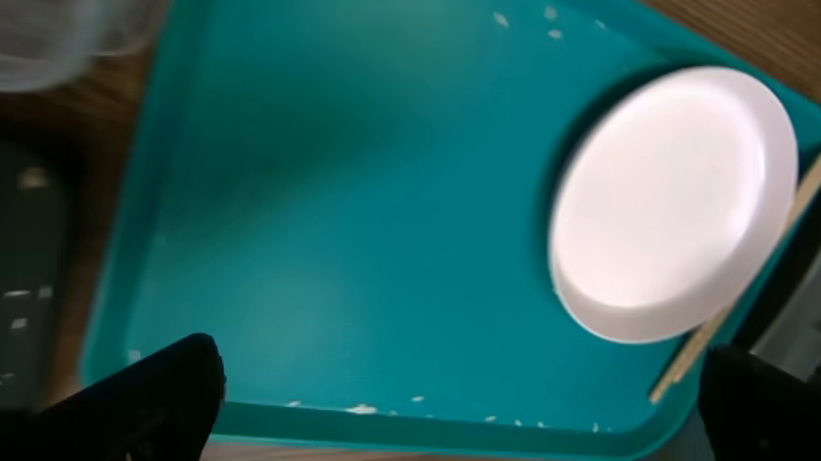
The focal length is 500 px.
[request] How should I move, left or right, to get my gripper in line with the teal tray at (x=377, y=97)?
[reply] Left
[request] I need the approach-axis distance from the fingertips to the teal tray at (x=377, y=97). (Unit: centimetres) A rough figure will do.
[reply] ~18 centimetres
